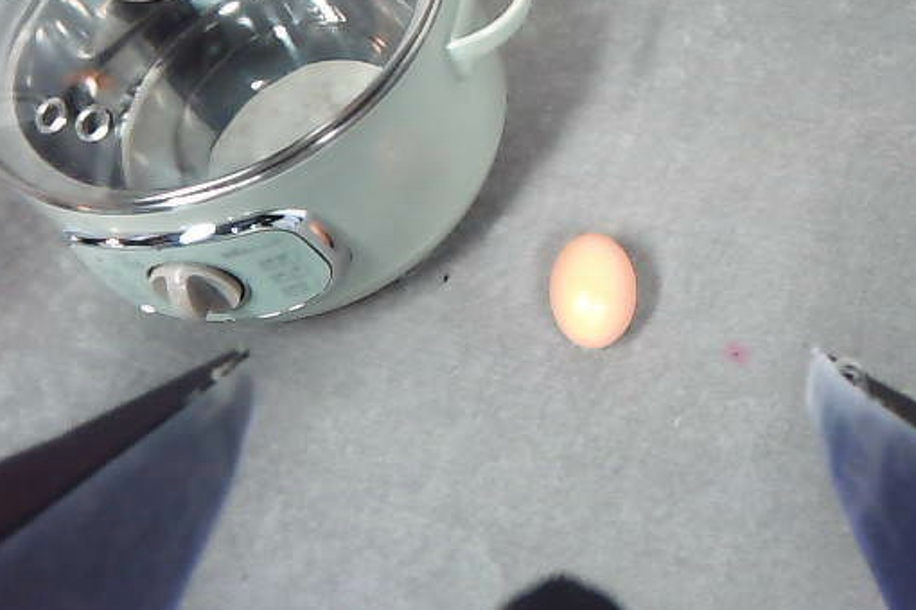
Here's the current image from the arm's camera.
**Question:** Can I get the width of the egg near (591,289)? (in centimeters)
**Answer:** The width across the egg near (591,289) works out to 4.4 centimeters.

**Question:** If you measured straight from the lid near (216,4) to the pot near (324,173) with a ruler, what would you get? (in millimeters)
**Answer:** Between the lid near (216,4) and the pot near (324,173), the distance is 175 millimeters.

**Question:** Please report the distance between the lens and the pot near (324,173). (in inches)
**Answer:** The depth of the pot near (324,173) is 13.4 inches.

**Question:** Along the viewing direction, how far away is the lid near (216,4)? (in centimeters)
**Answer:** The lid near (216,4) appears at a camera distance of 45.2 centimeters.

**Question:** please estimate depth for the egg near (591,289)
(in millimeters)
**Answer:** From where the picture was taken, the egg near (591,289) is about 385 millimeters away.

